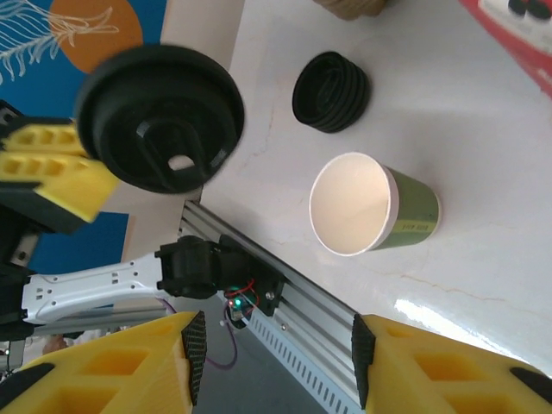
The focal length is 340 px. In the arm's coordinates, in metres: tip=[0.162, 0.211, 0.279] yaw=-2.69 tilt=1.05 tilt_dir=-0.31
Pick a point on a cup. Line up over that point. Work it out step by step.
Cup: pixel (354, 207)
Where the gripper would land: (551, 290)
Error right in the picture ≈ -0.139 m
Error up in the picture ≈ 0.076 m
Picture right, in the arm's axes = (cos(yaw), sin(yaw)) = (cos(-2.69), sin(-2.69)) = (-0.900, -0.436)
Picture up, in the arm's axes = (-sin(yaw), cos(yaw)) = (0.436, -0.900)
Move = error right × picture right + error up × picture up = -0.139 × (-0.900, -0.436) + 0.076 × (0.436, -0.900) = (0.158, -0.008) m
New position = tip + move = (0.162, 0.211) + (0.158, -0.008) = (0.320, 0.203) m
Length of the move = √(0.158² + (-0.008)²) = 0.158 m
Lined up before moving (within 0.02 m)? 0.158 ≥ 0.02, so no
